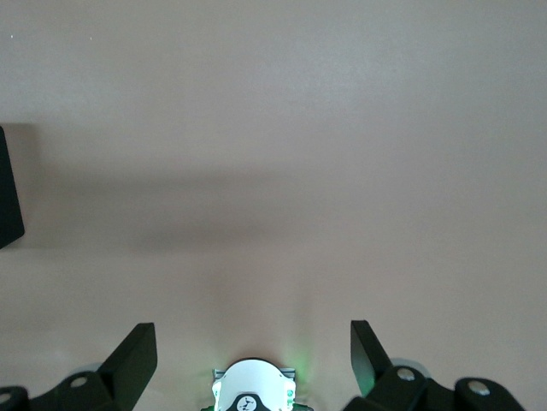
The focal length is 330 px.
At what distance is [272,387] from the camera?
2.282 ft

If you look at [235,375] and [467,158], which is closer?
[467,158]

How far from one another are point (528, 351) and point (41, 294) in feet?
3.488

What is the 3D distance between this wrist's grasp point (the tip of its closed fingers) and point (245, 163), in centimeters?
48.1

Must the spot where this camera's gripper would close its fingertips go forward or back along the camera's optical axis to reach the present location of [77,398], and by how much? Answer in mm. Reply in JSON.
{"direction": "back", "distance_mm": 68}

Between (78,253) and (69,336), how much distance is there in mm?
211

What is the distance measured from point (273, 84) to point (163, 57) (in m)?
0.197

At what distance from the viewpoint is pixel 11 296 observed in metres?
0.718

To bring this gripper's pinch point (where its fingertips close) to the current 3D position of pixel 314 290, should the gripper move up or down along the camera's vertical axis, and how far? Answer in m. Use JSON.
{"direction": "down", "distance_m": 0.114}

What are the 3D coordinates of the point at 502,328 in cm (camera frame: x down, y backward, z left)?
(25.8, -69.5, -48.3)

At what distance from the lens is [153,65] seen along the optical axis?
0.580 meters

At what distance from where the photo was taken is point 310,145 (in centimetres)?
60.8

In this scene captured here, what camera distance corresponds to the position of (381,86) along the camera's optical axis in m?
0.576

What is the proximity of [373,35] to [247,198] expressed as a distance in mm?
361

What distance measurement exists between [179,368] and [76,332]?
0.245 meters

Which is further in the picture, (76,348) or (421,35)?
(76,348)

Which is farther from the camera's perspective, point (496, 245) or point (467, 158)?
point (496, 245)

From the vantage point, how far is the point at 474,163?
606mm

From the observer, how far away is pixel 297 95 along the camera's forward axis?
58.5 cm

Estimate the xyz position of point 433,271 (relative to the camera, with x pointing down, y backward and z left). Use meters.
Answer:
(0.130, -0.666, -0.320)

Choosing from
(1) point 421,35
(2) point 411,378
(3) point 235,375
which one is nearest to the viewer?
(2) point 411,378

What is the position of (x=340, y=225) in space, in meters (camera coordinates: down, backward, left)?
(0.037, -0.648, -0.127)

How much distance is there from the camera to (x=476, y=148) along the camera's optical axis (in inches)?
23.58

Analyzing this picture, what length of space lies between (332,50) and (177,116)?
0.973 feet

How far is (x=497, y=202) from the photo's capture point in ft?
2.048

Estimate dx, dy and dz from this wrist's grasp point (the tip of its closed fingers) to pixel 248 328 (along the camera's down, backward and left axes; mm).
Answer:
(204, -554, 49)

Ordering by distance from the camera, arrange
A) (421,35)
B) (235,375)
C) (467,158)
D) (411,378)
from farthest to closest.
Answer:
(235,375)
(467,158)
(421,35)
(411,378)
